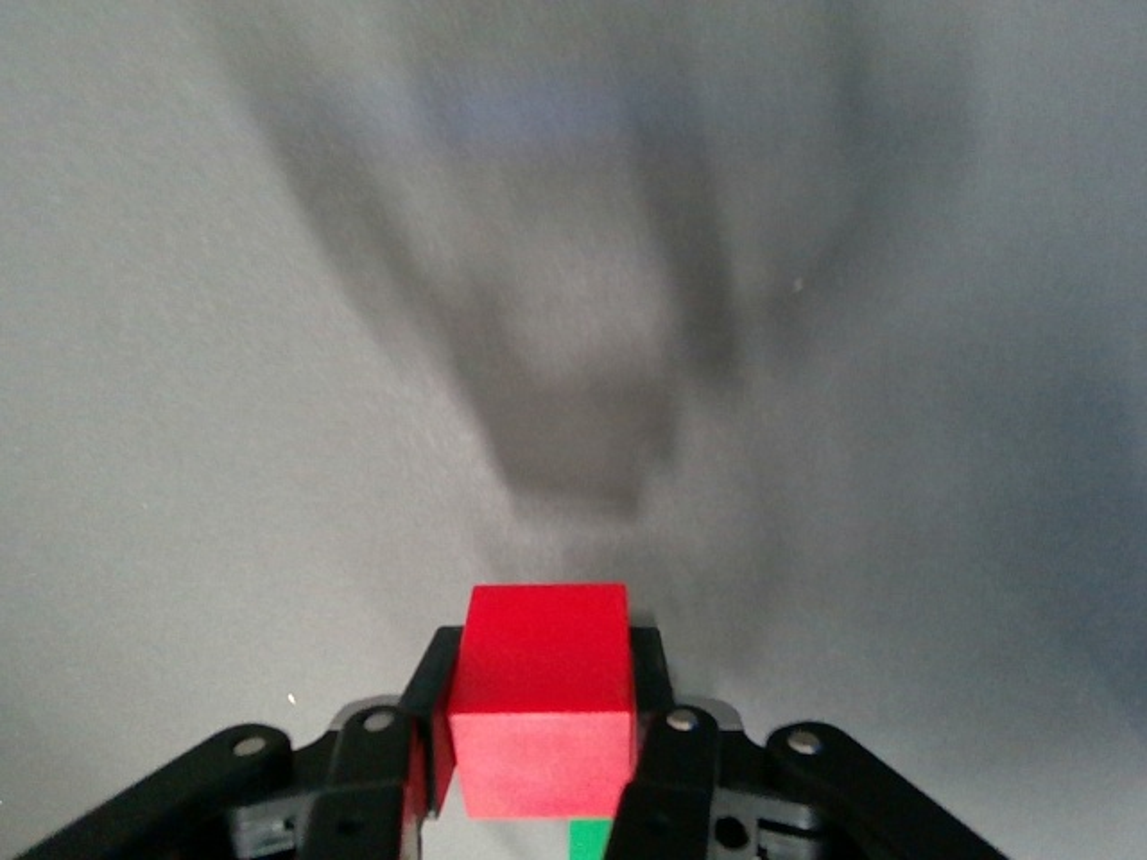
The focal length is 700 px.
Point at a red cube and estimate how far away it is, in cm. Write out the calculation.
Location: (543, 712)
Opposite edges: (542, 584), (542, 817)
Apparent size = 817 - 584 = 233 px
Actual size ≈ 4.6 cm
Distance from the camera = focal length * actual size / apparent size = 700 * 4.6 / 233 = 13.8 cm
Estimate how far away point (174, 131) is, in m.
0.136
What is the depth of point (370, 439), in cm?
17.6
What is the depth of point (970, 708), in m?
0.236
